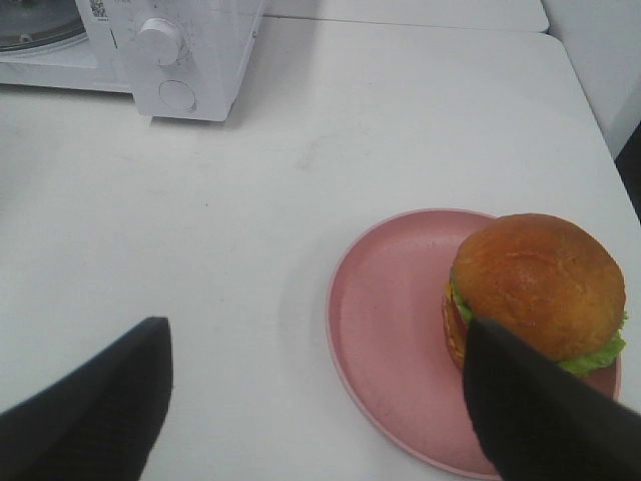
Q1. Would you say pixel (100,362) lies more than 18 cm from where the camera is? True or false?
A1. false

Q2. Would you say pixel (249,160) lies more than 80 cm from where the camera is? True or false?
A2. false

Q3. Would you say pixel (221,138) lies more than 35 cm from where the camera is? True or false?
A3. true

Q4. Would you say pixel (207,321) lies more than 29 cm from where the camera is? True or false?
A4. true

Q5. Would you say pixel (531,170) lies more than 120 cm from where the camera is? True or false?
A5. false

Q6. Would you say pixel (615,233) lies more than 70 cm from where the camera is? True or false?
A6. false

